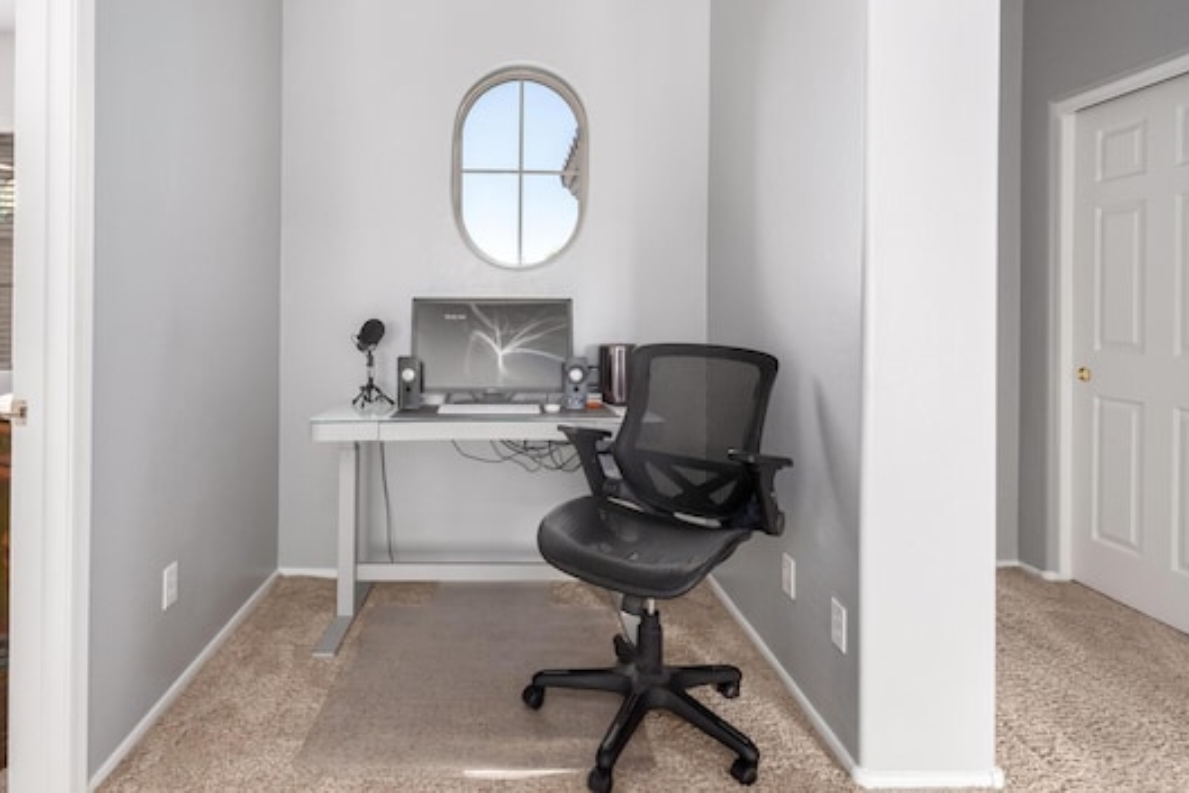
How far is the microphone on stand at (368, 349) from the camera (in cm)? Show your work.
Edges: (366, 320), (375, 407)
Real span ≈ 35.6 cm
Apparent span = √((375 - 366)² + (407 - 320)²) = 87 px
Focal length ≈ 670 px
Depth = focal length · real span / apparent span = 670 · 35.6 / 87 = 274.2 cm
